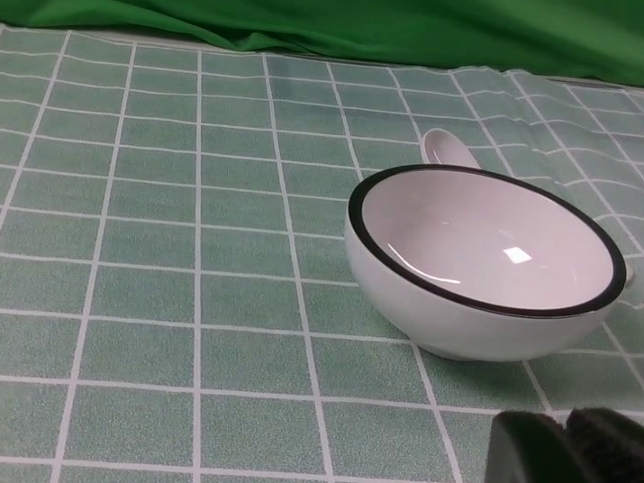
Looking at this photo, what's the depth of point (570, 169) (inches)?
It's about 21 inches away.
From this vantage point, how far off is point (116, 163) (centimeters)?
The camera is 44 centimeters from point (116, 163).
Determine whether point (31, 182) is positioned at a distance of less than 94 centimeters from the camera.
Yes.
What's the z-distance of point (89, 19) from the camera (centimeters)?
Depth: 59 centimeters.
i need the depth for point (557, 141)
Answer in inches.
The camera is 22 inches from point (557, 141).
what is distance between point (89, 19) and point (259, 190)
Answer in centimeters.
That's roughly 24 centimeters.
